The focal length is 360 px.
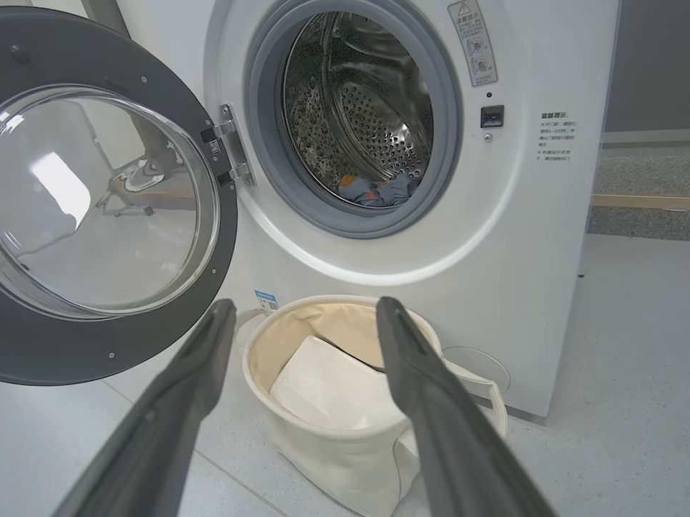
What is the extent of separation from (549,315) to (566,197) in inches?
6.29

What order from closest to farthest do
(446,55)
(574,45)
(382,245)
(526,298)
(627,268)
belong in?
(574,45)
(446,55)
(526,298)
(382,245)
(627,268)

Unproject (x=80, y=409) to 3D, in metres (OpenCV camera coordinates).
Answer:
(-0.622, 0.359, 0.758)

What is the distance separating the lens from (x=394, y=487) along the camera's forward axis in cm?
45.5

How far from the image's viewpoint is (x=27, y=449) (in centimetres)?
67.4

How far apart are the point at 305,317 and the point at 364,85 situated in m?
0.520

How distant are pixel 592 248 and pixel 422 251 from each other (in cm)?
64.4

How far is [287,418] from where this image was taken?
412 millimetres

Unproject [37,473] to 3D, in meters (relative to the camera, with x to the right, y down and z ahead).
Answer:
(-0.614, 0.433, 0.620)

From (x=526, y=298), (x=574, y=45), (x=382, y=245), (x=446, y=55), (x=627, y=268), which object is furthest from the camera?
(x=627, y=268)

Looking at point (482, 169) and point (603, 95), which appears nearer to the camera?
point (603, 95)

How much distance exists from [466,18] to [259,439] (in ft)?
2.298

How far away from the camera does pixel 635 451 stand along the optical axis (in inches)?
21.00

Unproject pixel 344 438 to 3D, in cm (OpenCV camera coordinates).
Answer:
(-0.2, 19.8, 38.9)

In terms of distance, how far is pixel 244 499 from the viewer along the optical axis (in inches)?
21.56

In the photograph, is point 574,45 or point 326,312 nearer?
point 574,45

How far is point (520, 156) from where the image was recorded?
15.44 inches

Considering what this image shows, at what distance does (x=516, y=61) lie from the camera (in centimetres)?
35.3

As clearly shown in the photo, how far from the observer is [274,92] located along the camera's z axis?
1.860 feet

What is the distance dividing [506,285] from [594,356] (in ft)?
1.146

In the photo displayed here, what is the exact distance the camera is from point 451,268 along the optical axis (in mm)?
509

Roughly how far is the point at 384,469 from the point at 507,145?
1.309ft

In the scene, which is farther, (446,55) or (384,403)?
(384,403)
